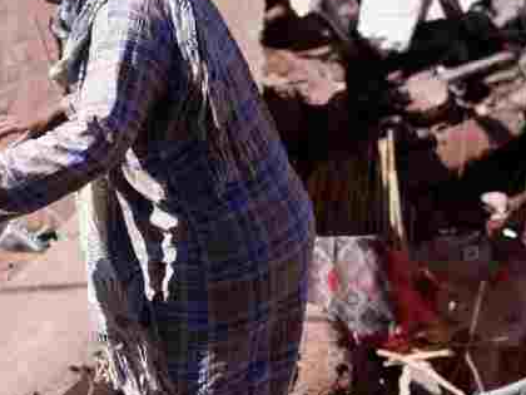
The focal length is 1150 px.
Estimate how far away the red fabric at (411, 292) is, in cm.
514.5
